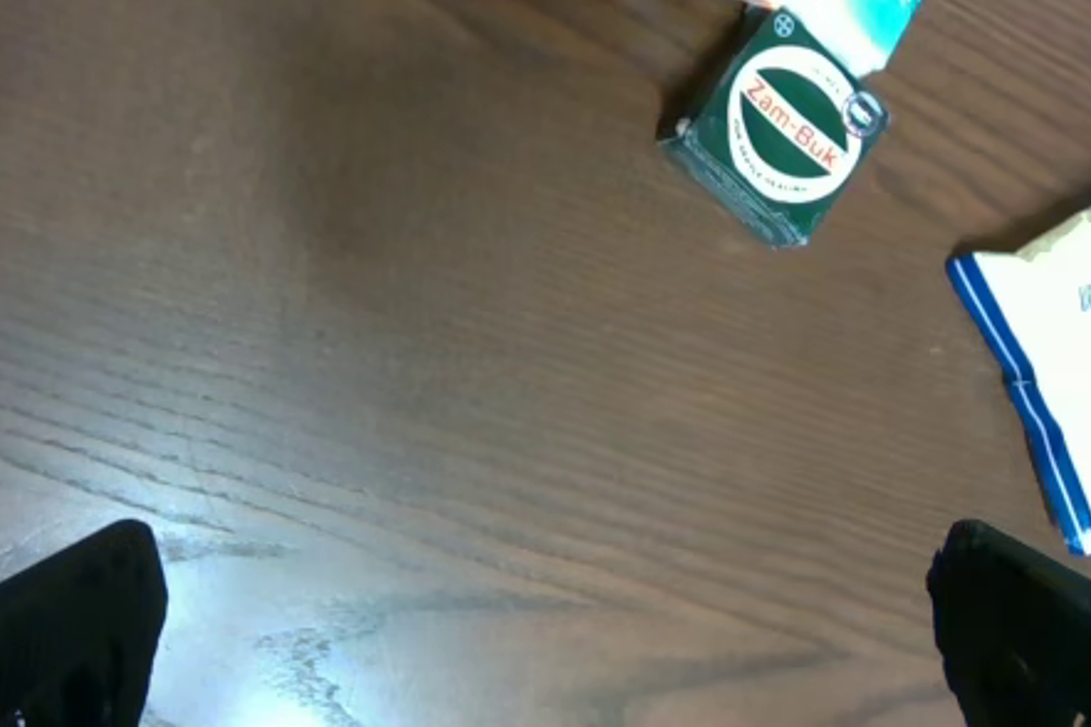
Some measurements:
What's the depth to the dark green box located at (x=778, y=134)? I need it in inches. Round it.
11 in
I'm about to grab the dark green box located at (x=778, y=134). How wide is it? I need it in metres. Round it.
0.06 m
